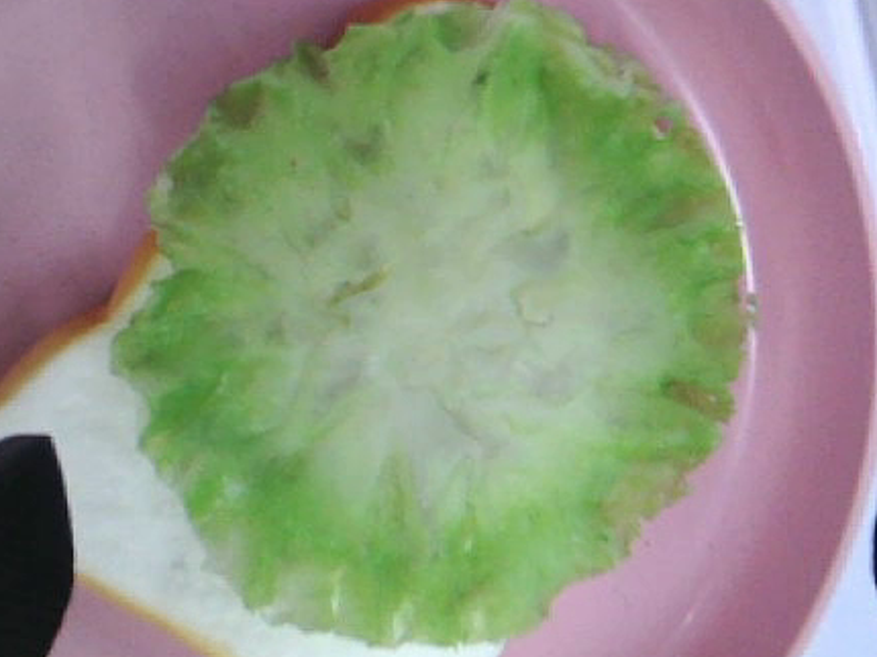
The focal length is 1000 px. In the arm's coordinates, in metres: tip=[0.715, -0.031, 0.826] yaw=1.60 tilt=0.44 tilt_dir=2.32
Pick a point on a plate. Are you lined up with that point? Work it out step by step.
Plate: at (35, 33)
Where the gripper would land: (353, 391)
Gap right in the image ~ -0.050 m
Gap up in the image ~ 0.060 m
Image right, in the arm's axes = (cos(yaw), sin(yaw)) = (cos(1.60), sin(1.60)) = (-0.029, 1.000)
Image up, in the arm's axes = (-sin(yaw), cos(yaw)) = (-1.000, -0.029)
Move = gap right * image right + gap up * image up = -0.050 * (-0.029, 1.000) + 0.060 * (-1.000, -0.029) = (-0.059, -0.052) m
Target = tip + move = (0.715, -0.031) + (-0.059, -0.052) = (0.656, -0.083) m
Length of the move = sqrt((-0.059)**2 + (-0.052)**2) = 0.079 m
Lined up (within 0.02 m)? 0.079 >= 0.02, so no
